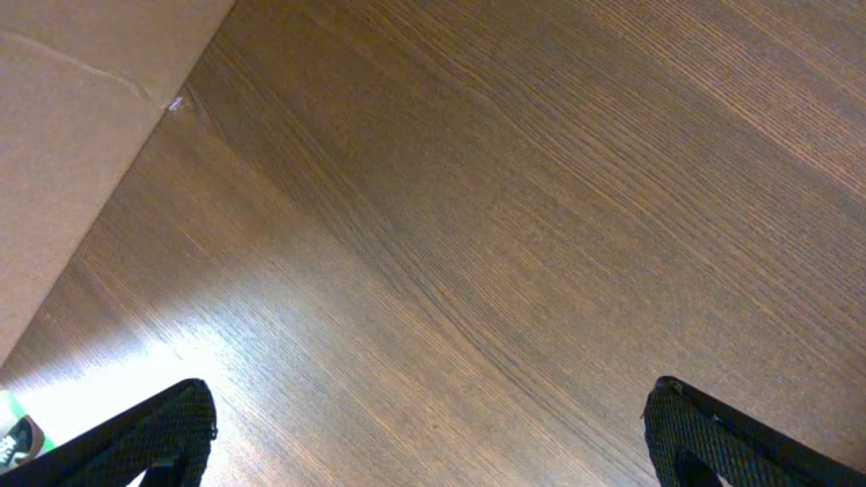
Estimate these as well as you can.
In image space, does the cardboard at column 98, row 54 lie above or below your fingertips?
above
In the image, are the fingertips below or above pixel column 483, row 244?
below
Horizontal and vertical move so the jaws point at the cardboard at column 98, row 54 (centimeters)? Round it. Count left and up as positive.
28, 6
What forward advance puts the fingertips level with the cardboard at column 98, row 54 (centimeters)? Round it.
32
